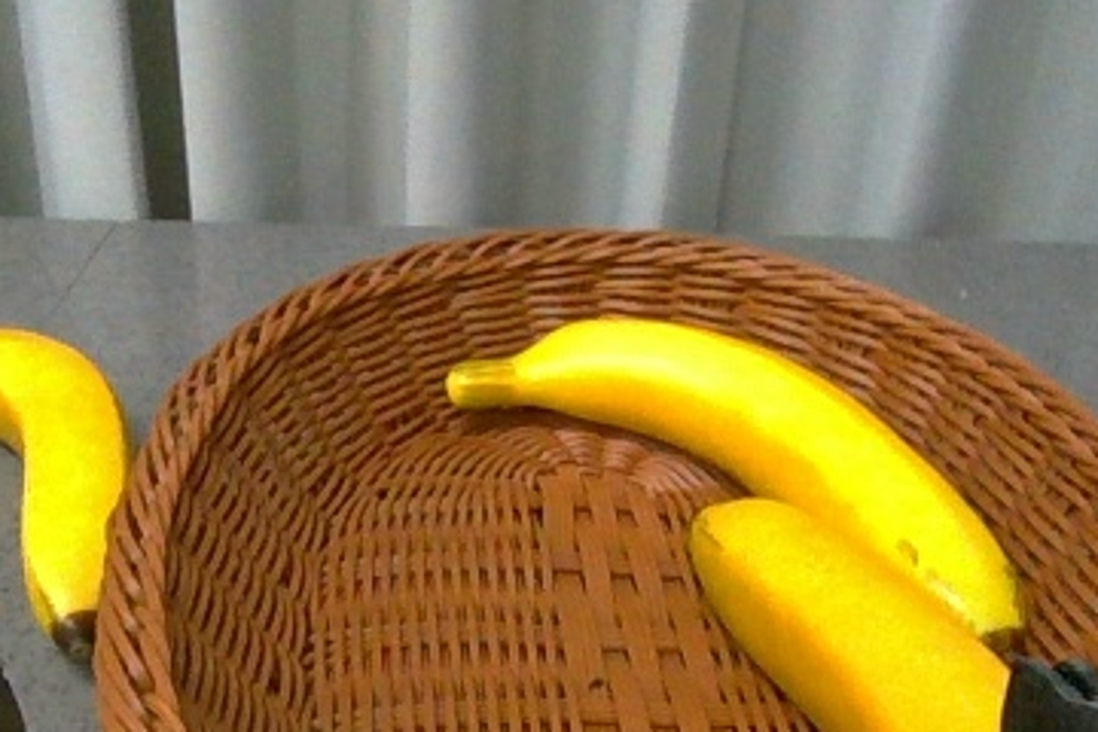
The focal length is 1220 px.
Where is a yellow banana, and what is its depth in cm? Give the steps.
Location: (718, 394)
Endpoints: (536, 343), (999, 546)
Span in the image = √((999 − 536)² + (546 − 343)²) = 506 px
Physical span ≈ 15.8 cm
Depth = focal length × physical span ÷ span in the image = 1220 × 15.8 ÷ 506 = 38.1 cm
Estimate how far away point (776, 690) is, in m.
0.314
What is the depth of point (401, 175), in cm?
65.3
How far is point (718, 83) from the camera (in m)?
0.618
